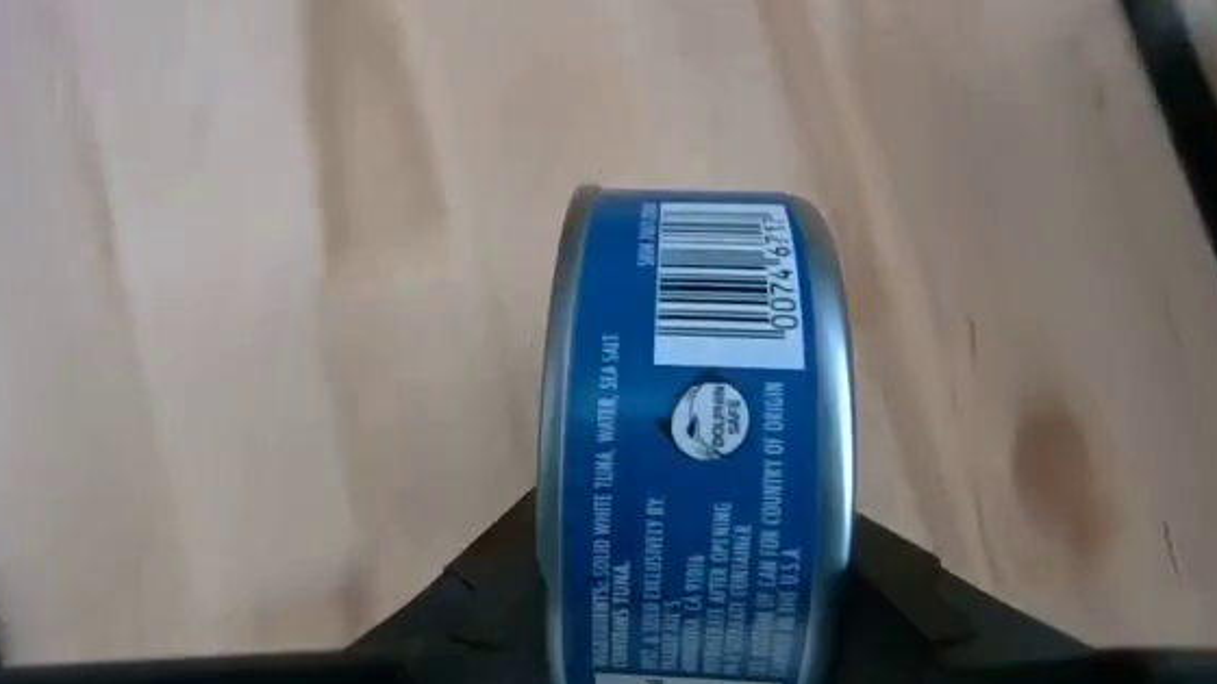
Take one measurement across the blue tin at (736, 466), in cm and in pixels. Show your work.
Actual span ~ 3.4 cm
Edge pixels: (540, 460), (853, 471)
Span in pixels = sqrt((853 - 540)**2 + (471 - 460)**2) = 313 px
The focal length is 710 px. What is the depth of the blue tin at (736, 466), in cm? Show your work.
Distance from the camera = focal length * actual span / span in pixels = 710 * 3.4 / 313 = 7.7 cm
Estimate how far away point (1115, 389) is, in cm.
15.5
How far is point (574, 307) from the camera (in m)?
0.082
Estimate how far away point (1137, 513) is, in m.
0.153
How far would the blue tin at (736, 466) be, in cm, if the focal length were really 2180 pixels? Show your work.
Distance from the camera = focal length * actual span / span in pixels = 2180 * 3.4 / 313 = 23.7 cm
